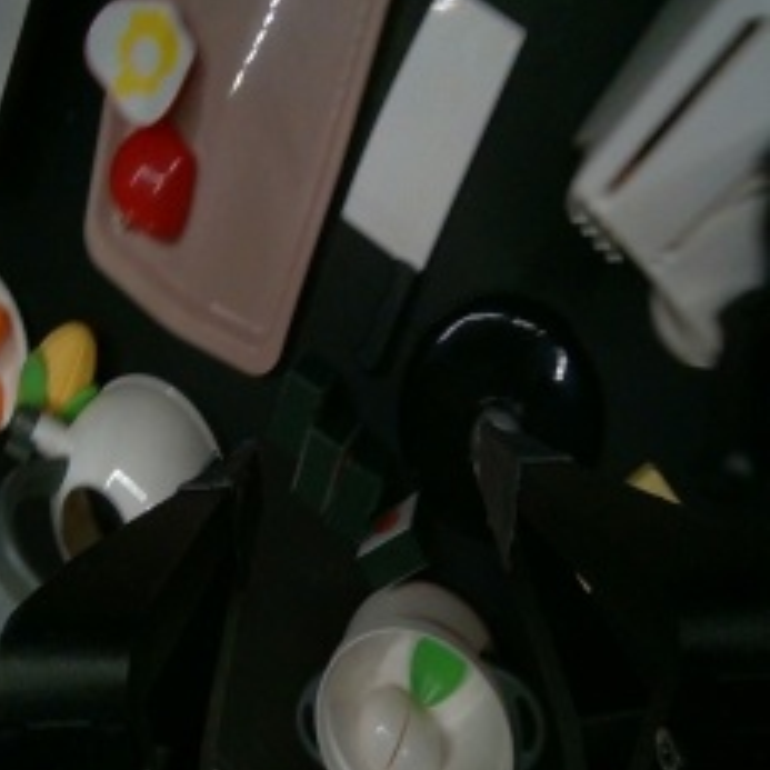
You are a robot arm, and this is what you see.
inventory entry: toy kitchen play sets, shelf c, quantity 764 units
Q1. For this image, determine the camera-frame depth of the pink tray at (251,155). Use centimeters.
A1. 32.1

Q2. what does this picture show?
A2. a dim view past two dark gripper fingers of toy kitchen things on a black surface, including a cutting board, a knife and some play food.

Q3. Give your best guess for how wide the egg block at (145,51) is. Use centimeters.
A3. 5.5

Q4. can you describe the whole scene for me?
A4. toy kitchen items are spread over a dark surface, with a pink board at the top left holding a fried egg piece and a red piece, and a white-bladed knife beside it. lower down there's a white pot with an egg-like piece and a green piece inside, plus a shiny black round object and some dark green blocks. two black gripper fingers reach in from the bottom.

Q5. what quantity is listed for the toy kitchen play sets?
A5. 764 units

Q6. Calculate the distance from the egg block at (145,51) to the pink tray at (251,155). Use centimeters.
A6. 7.2

